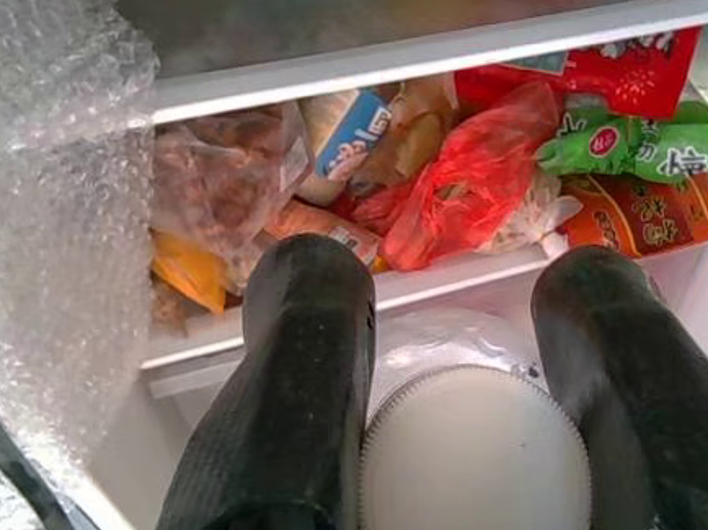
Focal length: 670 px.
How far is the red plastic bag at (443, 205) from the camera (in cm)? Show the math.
Real size ≈ 18.0 cm
Edges: (382, 254), (558, 116)
Size in pixels = sqrt((558 - 382)^2 + (254 - 116)^2) = 224 px
Distance from the camera = focal length * real size / size in pixels = 670 * 18.0 / 224 = 53.8 cm
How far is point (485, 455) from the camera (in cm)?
7.5
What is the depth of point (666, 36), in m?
0.535
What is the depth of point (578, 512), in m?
0.074
